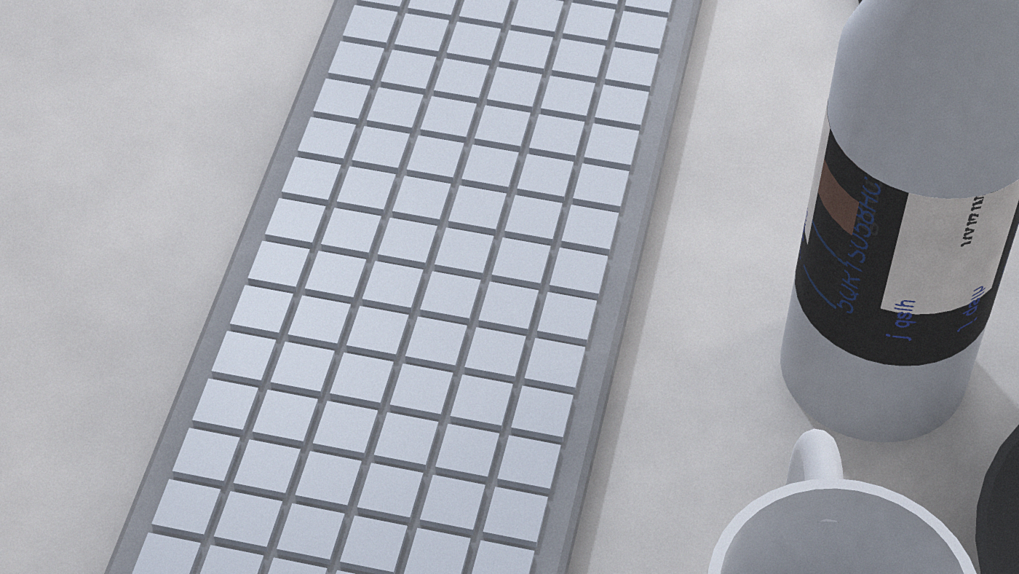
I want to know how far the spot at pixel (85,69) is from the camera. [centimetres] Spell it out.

seventy-three centimetres

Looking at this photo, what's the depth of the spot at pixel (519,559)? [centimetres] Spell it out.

fifty-nine centimetres

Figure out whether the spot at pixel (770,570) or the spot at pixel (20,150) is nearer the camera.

the spot at pixel (770,570)

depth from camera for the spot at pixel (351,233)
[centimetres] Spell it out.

sixty-six centimetres

